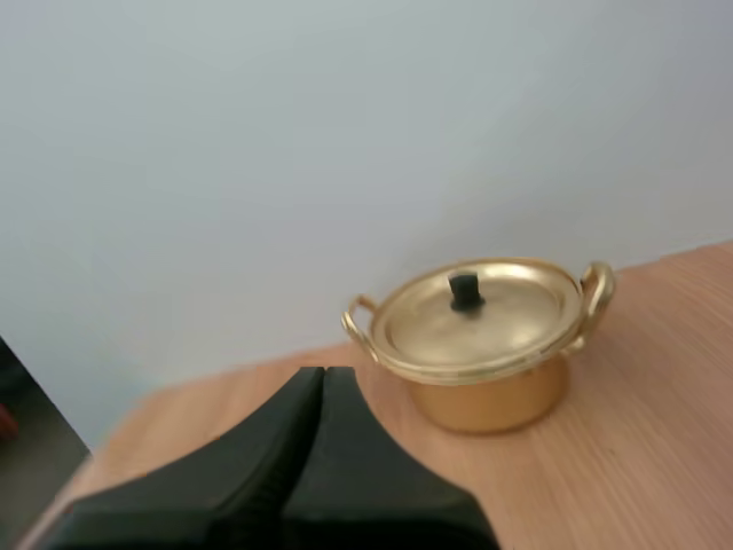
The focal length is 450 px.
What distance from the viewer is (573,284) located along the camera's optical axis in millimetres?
335

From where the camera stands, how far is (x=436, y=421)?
345 mm

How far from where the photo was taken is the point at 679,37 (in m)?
0.404

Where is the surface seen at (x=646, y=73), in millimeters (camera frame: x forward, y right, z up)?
(416, 256, 189)

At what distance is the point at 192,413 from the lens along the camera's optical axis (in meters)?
0.463

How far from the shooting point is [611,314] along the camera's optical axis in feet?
1.365

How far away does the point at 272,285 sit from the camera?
50.0cm

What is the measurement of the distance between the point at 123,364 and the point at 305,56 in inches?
16.38

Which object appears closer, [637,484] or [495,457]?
[637,484]

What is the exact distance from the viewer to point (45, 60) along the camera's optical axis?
1.341 feet

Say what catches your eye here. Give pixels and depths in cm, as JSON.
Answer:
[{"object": "pot", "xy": [487, 339], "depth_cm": 30.9}]

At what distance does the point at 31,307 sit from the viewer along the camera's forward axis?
1.668ft

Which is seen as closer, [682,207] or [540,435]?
[540,435]

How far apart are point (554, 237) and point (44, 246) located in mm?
553

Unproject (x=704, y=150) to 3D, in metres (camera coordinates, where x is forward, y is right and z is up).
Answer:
(0.443, 0.332, 0.124)

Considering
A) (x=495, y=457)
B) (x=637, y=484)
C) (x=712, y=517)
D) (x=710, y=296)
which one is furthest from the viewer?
(x=710, y=296)

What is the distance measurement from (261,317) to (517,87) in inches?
14.27

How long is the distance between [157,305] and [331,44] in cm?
34.0
